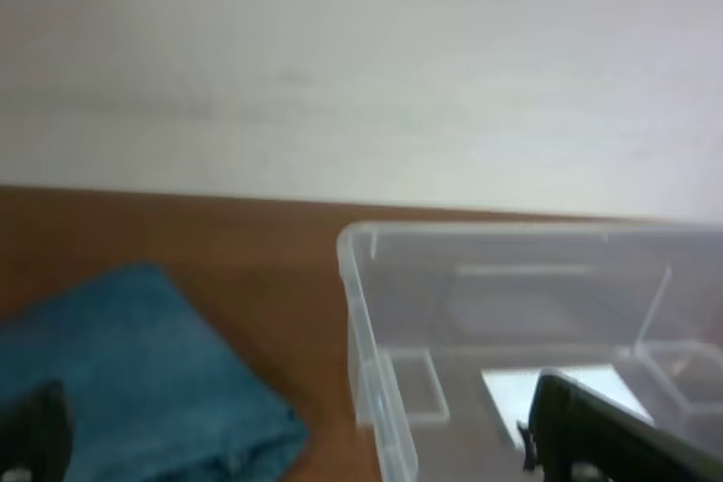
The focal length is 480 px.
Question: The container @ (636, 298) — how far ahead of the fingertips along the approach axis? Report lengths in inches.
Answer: 11.0 in

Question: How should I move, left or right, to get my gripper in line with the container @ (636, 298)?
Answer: Right

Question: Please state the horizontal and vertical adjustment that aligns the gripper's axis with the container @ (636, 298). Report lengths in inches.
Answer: Right 11.6 in / down 6.4 in

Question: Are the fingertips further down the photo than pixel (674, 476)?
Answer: No

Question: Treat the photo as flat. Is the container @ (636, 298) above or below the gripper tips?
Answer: Above

